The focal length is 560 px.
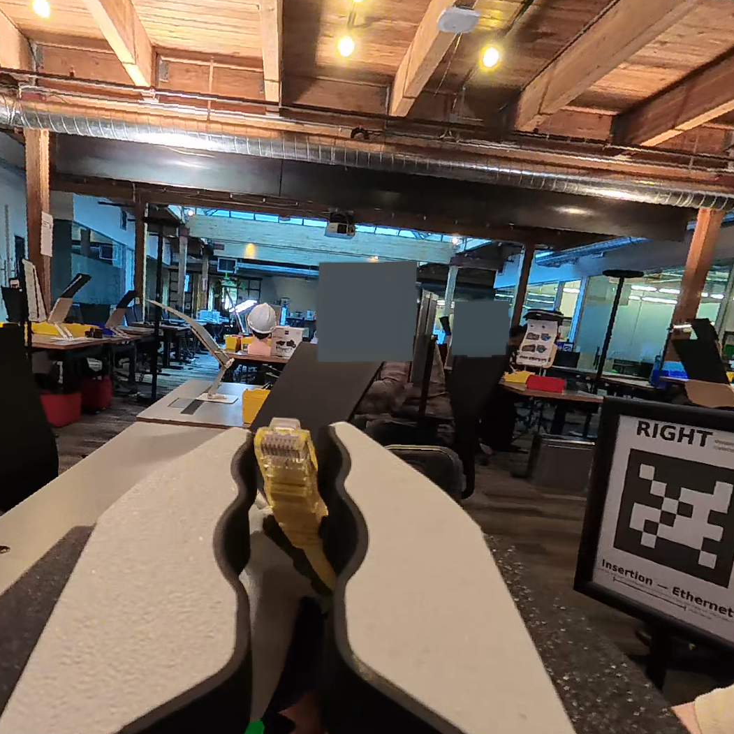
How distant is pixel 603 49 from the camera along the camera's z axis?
485.6 cm

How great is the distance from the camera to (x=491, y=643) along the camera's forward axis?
0.07 m

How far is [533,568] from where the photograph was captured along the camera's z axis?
9.012ft

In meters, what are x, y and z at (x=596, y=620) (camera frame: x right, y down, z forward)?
(0.935, 1.074, 2.303)

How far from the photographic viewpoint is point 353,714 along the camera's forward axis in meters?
0.06

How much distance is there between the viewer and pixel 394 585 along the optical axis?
0.263ft

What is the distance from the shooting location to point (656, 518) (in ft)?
2.67

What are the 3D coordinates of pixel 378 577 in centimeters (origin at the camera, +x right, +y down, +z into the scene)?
(0.1, 3.3, 8.1)

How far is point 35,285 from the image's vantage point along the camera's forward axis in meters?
3.11

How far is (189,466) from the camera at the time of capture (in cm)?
10.6

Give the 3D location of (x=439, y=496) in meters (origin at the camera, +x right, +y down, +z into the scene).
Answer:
(0.013, 0.025, 0.103)

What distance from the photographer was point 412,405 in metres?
2.12
